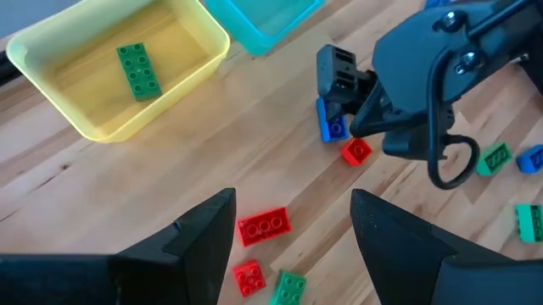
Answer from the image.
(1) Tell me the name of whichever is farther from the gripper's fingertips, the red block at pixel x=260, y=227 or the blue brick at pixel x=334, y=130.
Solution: the blue brick
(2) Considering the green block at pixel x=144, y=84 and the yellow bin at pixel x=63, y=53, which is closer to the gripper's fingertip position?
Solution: the green block
